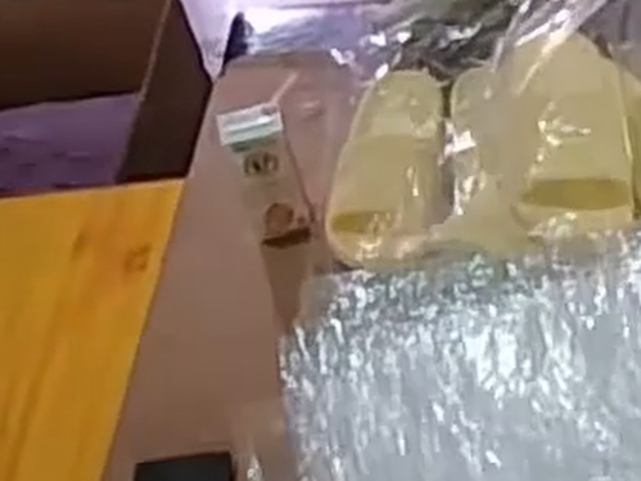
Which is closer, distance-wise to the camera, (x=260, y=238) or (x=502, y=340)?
(x=502, y=340)

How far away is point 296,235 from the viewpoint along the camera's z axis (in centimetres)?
113.6

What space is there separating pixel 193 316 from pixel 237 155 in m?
0.153

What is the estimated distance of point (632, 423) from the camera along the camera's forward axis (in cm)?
61.4

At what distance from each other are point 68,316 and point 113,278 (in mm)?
57

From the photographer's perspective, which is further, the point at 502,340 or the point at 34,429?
the point at 34,429

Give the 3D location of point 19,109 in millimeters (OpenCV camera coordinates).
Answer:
(-434, -197, 1856)

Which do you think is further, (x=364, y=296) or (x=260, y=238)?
(x=260, y=238)

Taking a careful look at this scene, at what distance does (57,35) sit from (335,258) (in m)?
0.979

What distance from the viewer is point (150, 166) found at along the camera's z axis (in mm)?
1610

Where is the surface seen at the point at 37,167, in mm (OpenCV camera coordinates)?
(-392, -107, 1786)

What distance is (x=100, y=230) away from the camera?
1.259m

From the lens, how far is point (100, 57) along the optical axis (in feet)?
6.436

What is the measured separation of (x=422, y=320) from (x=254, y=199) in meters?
0.507

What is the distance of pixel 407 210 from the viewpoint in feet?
3.551

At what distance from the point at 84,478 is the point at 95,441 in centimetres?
4.1

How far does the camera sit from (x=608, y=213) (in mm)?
953

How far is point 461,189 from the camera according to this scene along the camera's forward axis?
1.084 m

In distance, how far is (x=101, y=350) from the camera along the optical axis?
114.0cm

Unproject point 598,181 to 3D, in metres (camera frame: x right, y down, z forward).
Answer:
(0.235, -0.050, 0.951)

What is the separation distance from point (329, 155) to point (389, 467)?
2.020 feet
